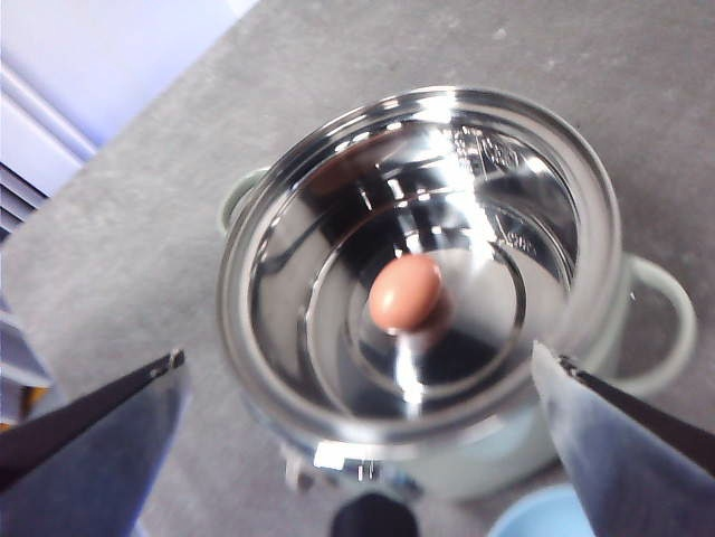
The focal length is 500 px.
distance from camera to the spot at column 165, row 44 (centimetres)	129
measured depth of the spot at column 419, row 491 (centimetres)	27
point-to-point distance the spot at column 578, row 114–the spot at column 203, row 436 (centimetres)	43
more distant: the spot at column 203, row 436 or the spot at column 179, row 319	spot at column 179, row 319
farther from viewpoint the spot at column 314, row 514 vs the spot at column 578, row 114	spot at column 578, row 114
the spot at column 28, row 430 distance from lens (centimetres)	9
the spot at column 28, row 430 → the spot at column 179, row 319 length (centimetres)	43
